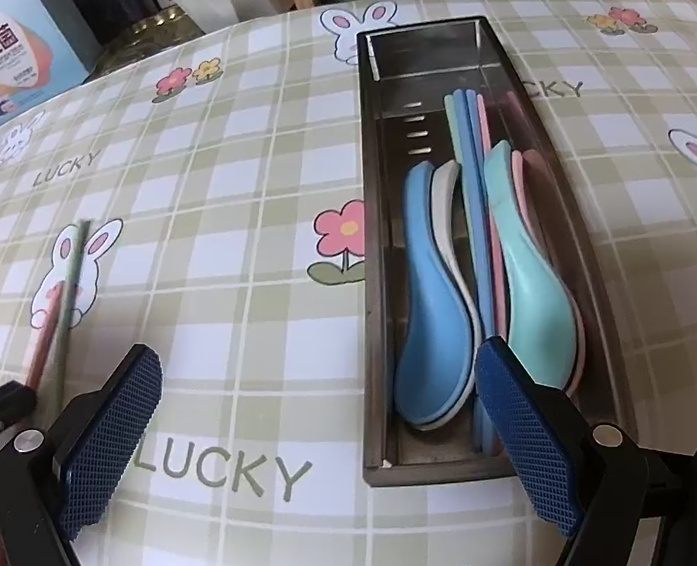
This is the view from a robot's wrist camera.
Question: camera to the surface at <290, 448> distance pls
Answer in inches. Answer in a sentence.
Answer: The surface at <290, 448> lies at roughly 7.3 in from the camera.

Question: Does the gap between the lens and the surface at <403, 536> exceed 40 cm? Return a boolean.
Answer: false

